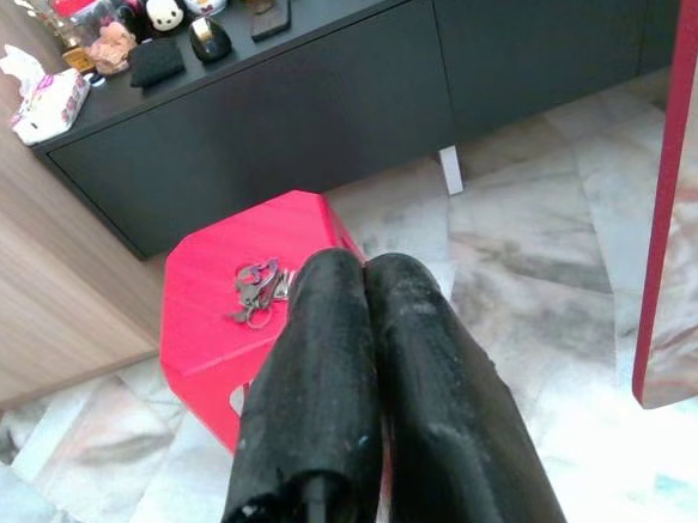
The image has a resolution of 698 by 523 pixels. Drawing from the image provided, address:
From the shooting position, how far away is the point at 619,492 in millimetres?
735

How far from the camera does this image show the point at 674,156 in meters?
0.312

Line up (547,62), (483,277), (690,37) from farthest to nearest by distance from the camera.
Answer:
(483,277) > (547,62) > (690,37)

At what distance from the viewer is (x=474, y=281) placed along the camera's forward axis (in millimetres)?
1067

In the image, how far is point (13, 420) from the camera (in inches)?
48.86

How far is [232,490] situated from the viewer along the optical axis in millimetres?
62

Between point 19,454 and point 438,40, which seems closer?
point 438,40

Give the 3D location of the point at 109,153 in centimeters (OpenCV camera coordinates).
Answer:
(-45.8, -20.7, 91.1)

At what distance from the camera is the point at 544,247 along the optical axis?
3.491ft

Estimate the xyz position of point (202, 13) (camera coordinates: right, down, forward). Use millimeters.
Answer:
(-318, -539, 1031)

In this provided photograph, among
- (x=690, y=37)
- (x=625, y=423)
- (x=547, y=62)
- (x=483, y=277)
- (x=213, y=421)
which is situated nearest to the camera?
(x=690, y=37)

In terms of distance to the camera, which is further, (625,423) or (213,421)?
(625,423)

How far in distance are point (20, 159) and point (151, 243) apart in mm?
307

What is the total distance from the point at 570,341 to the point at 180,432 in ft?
2.713

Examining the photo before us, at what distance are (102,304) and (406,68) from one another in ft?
2.485

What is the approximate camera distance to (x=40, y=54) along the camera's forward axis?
1.003 m

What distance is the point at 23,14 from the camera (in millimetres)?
995

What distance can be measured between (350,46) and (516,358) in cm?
64.9

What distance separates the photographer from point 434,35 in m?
0.850

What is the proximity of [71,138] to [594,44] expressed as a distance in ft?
3.240

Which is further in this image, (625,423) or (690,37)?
(625,423)

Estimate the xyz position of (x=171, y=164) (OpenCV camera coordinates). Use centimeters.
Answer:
(-35.1, -19.3, 94.8)

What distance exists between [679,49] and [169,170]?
34.68 inches
